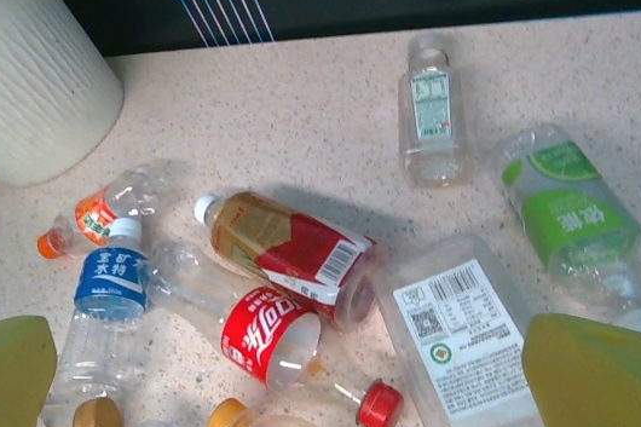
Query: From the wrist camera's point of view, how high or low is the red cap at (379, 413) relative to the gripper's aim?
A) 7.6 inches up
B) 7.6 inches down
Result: B
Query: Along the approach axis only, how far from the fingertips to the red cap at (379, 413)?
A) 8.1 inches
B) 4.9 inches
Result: B
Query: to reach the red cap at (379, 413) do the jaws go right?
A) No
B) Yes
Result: B
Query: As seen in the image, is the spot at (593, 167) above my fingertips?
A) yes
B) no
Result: A
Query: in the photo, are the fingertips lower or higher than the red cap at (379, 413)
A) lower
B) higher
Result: B
